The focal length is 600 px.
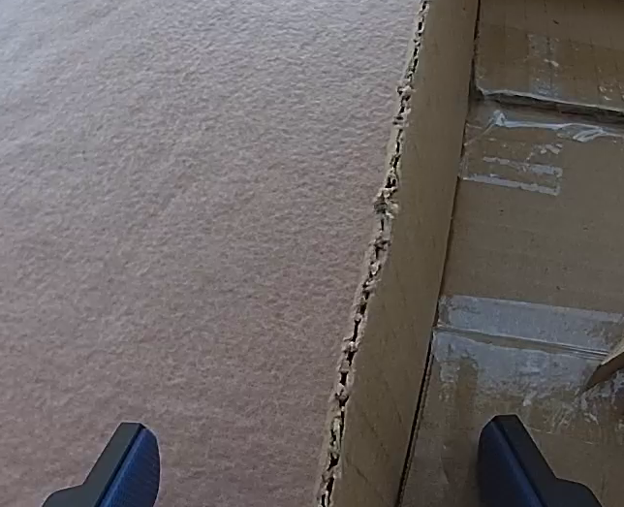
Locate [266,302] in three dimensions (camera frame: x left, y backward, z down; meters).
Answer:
(0.012, -0.152, 0.013)

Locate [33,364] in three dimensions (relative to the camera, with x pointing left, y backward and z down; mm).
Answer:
(78, -150, 30)

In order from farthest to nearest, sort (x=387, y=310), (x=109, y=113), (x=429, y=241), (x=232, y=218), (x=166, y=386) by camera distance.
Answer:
1. (x=109, y=113)
2. (x=232, y=218)
3. (x=166, y=386)
4. (x=429, y=241)
5. (x=387, y=310)

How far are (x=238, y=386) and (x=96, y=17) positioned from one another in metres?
0.18

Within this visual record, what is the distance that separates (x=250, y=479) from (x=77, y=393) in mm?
53

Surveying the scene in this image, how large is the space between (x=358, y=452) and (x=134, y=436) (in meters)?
0.05

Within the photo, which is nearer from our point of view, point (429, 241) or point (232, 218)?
point (429, 241)

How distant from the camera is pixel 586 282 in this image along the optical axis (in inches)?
5.55

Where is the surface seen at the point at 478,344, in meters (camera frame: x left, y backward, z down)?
(-0.040, -0.136, 0.022)

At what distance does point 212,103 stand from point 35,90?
0.08 metres

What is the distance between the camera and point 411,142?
0.325 ft

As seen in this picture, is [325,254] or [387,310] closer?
[387,310]

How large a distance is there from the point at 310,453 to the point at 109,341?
0.204 feet

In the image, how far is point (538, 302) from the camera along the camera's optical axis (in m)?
0.14

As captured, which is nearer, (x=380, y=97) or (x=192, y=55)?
(x=380, y=97)

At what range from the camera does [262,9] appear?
22.2 centimetres

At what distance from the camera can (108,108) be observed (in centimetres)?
20.1

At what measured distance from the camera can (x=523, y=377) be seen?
0.13 m

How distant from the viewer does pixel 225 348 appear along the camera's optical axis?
0.481 ft

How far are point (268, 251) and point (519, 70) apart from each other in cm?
10.1

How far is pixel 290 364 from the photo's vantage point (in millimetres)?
142

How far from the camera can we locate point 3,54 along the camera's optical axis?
23.3 centimetres

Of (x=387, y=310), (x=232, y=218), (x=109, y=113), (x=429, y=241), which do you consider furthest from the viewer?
(x=109, y=113)
